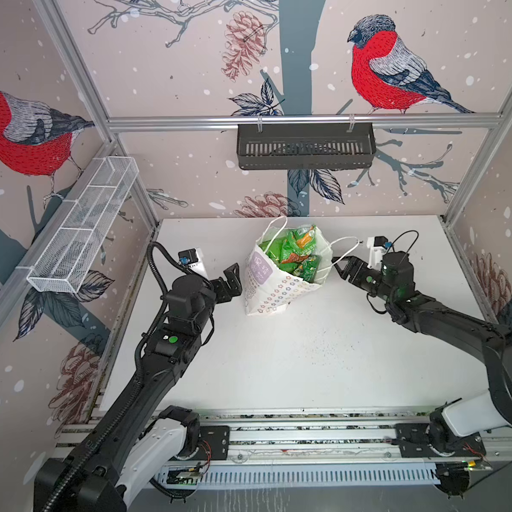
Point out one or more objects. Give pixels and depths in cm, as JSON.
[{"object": "white patterned paper bag", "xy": [283, 263], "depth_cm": 87.5}, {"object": "green orange snack packet", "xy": [301, 242], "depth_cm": 88.3}, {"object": "aluminium mounting rail", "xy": [71, 439], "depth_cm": 77.1}, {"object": "aluminium frame crossbar", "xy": [118, 122], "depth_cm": 93.5}, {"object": "black hanging wire basket", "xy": [281, 146], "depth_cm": 107.6}]
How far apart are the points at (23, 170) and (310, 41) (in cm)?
74.8
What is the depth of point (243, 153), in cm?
94.2
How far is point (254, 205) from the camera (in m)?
1.222
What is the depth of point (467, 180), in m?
1.108
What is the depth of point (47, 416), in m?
0.732
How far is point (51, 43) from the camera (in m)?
0.754
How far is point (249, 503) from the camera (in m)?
0.673
